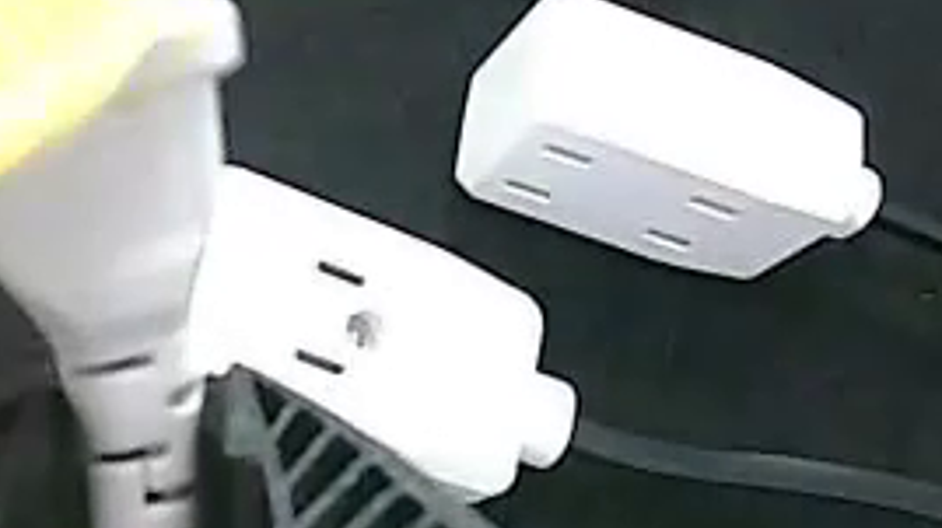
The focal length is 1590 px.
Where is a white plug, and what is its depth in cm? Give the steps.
Location: (625, 127)
Edges: (472, 76), (873, 214)
Apparent span = √((873 − 472)² + (214 − 76)²) = 424 px
Actual span ≈ 5.7 cm
Depth = focal length × actual span ÷ apparent span = 1590 × 5.7 ÷ 424 = 21.4 cm
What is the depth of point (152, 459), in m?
0.121
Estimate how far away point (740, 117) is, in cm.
21.1
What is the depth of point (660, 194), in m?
0.213
